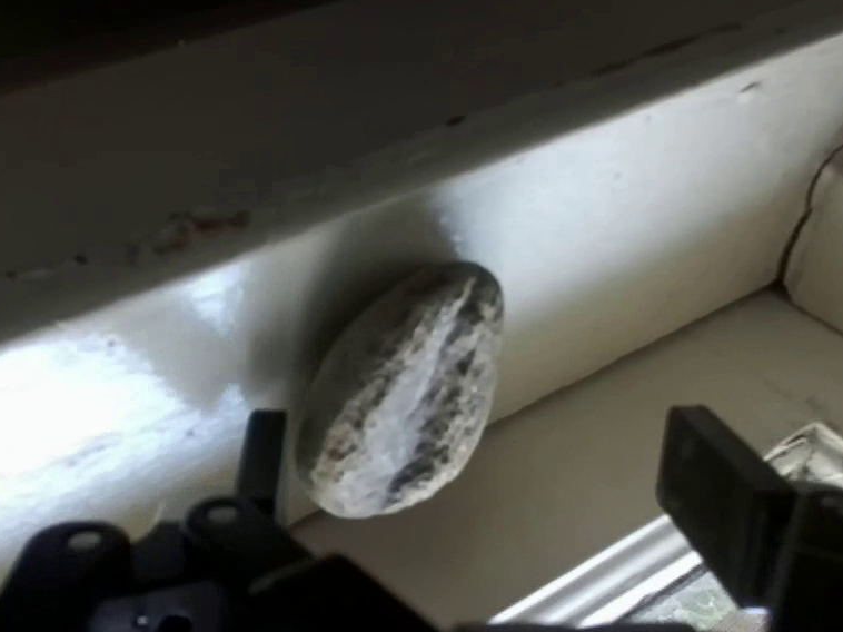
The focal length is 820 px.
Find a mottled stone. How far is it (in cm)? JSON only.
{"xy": [407, 375], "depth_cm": 14.6}
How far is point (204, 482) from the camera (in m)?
0.174
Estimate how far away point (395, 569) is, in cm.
19.2
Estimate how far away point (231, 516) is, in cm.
11.7
